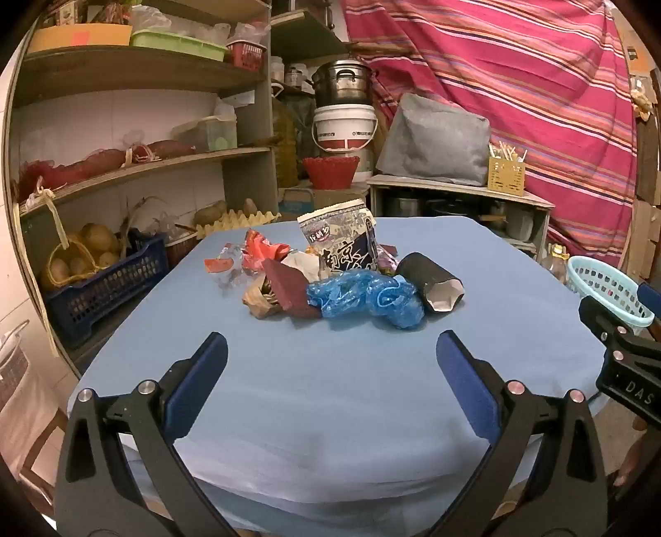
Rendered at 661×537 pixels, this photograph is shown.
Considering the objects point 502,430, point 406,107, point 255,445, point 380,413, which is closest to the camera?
point 502,430

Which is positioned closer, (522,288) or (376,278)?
(376,278)

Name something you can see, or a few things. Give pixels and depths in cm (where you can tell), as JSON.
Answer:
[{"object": "grey bag", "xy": [434, 141], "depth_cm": 86.9}, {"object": "dark red wrapper", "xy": [285, 285], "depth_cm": 28.5}, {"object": "red bowl", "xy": [331, 172], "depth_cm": 92.4}, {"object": "blue-covered table", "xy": [331, 393], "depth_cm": 20.2}, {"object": "striped cloth", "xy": [517, 83]}, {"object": "crumpled blue plastic bag", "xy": [368, 298], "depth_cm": 26.1}]

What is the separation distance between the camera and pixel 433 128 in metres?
0.85

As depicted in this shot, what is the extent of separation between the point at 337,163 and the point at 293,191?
19.9 centimetres

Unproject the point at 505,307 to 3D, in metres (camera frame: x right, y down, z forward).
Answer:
(0.237, 0.060, 0.282)

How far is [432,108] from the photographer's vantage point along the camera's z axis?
847 mm

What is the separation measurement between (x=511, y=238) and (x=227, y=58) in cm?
128.6

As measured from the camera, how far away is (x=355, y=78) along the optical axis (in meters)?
0.92

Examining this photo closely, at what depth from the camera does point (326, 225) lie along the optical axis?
0.962 ft

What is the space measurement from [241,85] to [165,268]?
2.467ft

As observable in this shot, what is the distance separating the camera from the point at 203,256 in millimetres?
493

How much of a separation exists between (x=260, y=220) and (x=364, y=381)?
788 mm

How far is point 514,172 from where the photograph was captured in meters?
0.73

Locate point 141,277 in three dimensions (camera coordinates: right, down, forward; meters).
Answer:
(-0.433, 0.034, 0.468)

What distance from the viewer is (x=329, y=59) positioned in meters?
1.09

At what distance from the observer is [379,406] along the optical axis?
18.5 centimetres

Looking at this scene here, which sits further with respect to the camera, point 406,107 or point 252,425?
point 406,107
